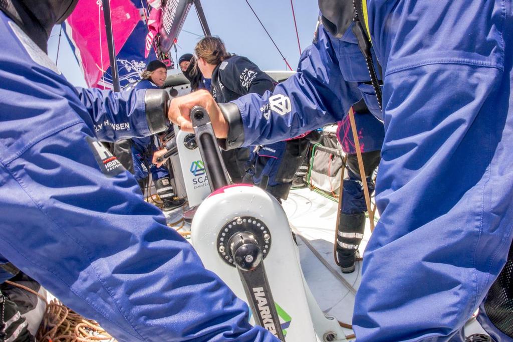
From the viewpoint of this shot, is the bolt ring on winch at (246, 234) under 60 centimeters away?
Nope
